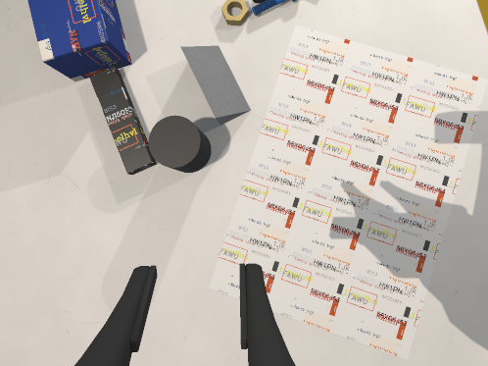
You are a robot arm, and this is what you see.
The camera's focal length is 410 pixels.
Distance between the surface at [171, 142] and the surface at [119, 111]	9.6 cm
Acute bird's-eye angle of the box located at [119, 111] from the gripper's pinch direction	68 deg
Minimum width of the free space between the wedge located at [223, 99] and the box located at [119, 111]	7.5 cm
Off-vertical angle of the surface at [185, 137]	90 deg
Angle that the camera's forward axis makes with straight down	5 deg
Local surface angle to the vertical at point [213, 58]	42 deg
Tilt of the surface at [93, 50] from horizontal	89 deg
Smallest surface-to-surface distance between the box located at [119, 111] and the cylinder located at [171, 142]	1.4 cm
